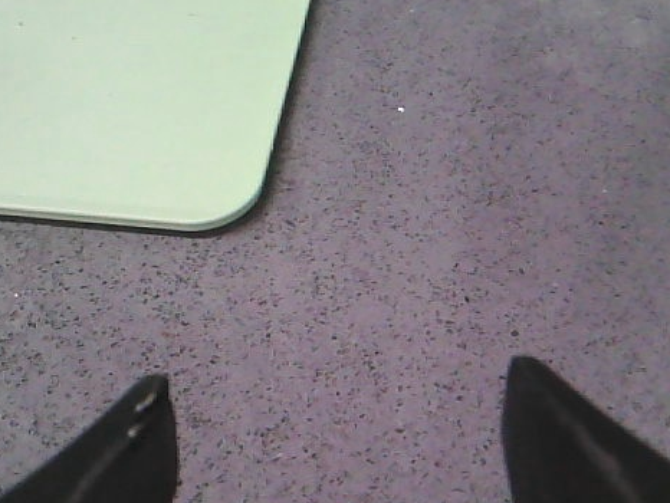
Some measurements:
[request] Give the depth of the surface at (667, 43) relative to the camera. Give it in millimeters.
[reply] 471 mm
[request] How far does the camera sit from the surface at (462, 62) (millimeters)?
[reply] 459 mm
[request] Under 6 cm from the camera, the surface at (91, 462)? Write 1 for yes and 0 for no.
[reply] 0
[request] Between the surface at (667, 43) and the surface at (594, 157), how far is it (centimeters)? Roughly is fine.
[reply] 13 cm
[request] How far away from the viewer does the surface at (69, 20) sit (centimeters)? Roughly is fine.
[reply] 49 cm
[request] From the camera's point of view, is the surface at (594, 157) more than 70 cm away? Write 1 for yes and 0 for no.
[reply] 0
